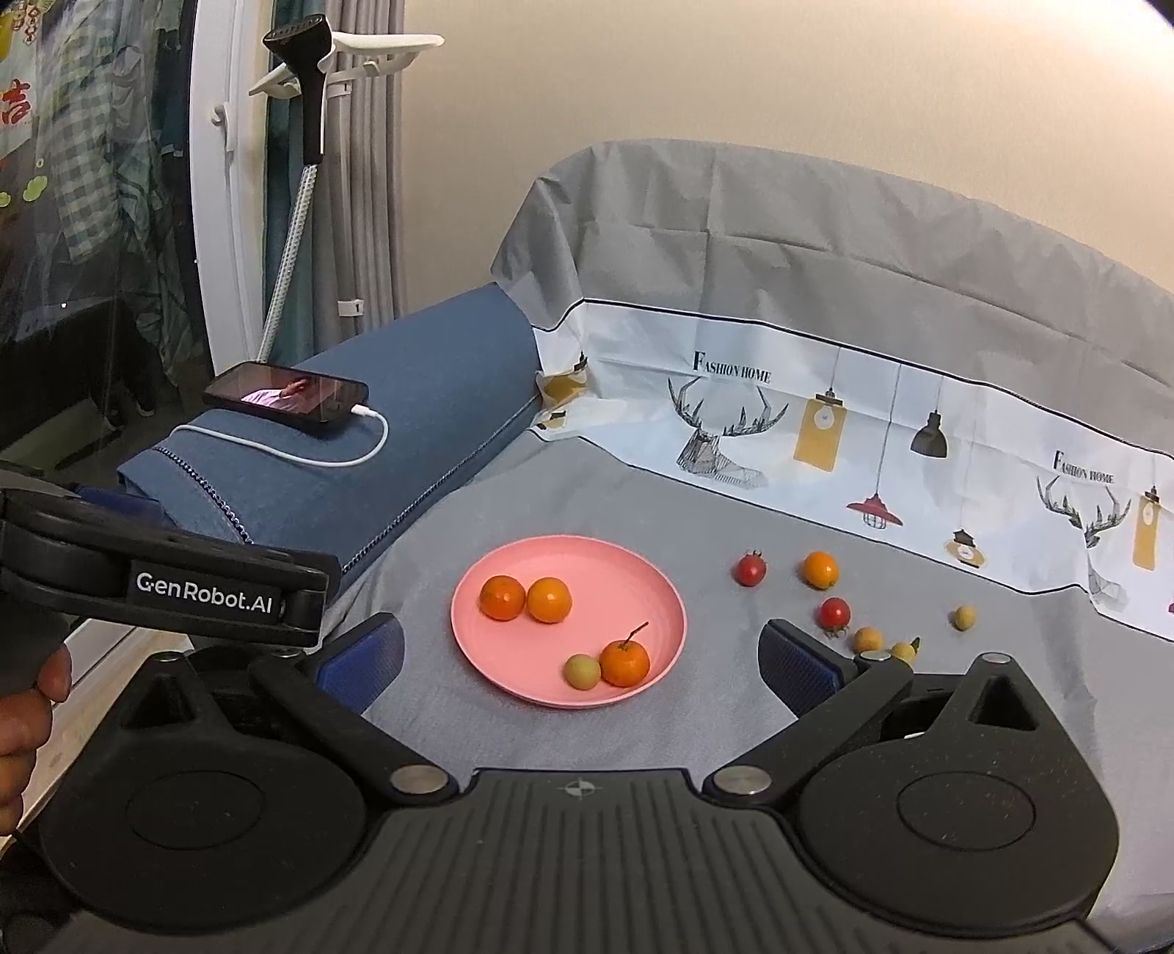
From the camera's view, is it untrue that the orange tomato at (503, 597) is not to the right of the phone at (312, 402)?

yes

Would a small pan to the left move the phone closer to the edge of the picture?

no

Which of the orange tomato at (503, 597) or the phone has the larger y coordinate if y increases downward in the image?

the orange tomato

